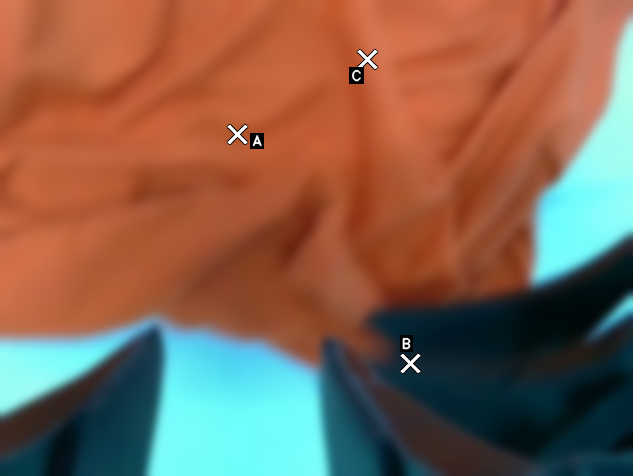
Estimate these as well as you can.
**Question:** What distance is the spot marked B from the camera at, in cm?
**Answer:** about 21.5 cm

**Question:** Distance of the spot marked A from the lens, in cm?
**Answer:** about 28.9 cm

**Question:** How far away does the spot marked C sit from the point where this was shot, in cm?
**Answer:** about 30.3 cm

